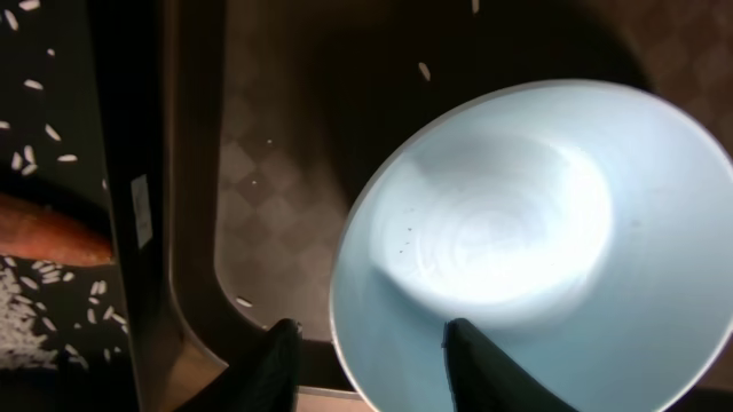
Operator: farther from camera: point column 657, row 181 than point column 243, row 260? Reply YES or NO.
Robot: NO
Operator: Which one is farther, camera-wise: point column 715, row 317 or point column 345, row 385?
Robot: point column 345, row 385
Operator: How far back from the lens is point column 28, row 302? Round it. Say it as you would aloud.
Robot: six inches
